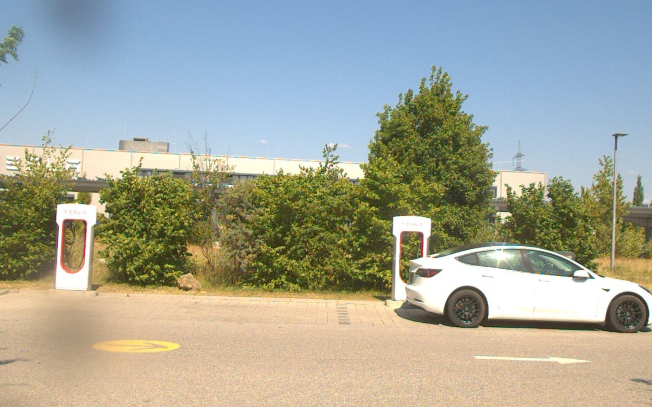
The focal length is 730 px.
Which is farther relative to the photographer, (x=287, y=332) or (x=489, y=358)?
(x=287, y=332)

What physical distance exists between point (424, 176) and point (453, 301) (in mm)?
7332

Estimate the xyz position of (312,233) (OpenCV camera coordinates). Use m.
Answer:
(-0.32, 0.69, 17.71)

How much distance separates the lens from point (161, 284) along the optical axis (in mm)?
17593

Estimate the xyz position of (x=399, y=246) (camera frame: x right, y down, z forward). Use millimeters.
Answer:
(1532, 857, 15198)

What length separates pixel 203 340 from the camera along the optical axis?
9.64m

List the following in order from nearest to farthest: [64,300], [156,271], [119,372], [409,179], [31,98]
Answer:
[119,372], [64,300], [31,98], [156,271], [409,179]

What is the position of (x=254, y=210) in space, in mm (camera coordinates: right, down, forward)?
(-1706, 161, 17536)

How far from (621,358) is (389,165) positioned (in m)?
9.02

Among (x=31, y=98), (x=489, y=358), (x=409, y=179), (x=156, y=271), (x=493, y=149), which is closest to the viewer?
(x=489, y=358)

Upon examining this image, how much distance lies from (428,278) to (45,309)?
266 inches

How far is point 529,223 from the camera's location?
57.1 feet

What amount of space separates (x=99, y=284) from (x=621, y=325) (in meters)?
11.2

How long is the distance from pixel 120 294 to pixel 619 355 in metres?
10.0

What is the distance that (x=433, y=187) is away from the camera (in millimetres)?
17526

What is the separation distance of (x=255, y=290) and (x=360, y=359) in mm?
8617

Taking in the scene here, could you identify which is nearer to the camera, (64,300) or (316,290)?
(64,300)

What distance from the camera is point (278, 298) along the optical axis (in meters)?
15.3

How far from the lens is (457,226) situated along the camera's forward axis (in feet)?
65.5

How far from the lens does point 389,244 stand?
17.7 metres

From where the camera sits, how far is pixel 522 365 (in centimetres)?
841

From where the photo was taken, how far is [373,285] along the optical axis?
18627 millimetres

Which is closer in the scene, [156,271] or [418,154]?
[156,271]
